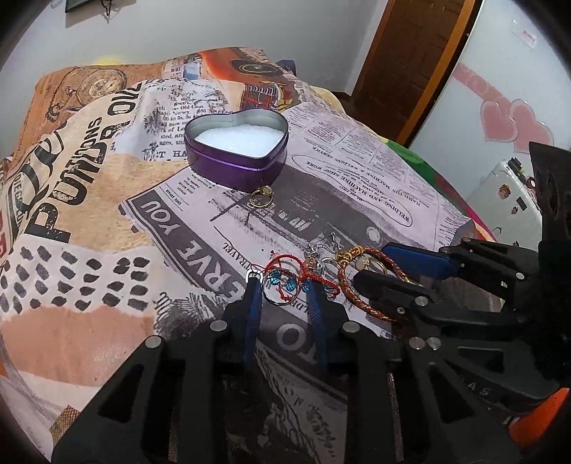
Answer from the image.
[request] whats closer to the camera the wooden door at (410, 61) or the open purple heart-shaped tin at (237, 168)
[reply] The open purple heart-shaped tin
[request] Depth to point (279, 415), please.
[reply] 6.7 centimeters
[request] What's the distance from my viewpoint to point (247, 141)?
[reply] 18.4 centimeters
[request] Pick the farther one: point (456, 135) or point (357, 104).
[reply] Point (357, 104)
[request] From this vantage point, how far off is point (398, 348)?
[reply] 6.5 centimeters
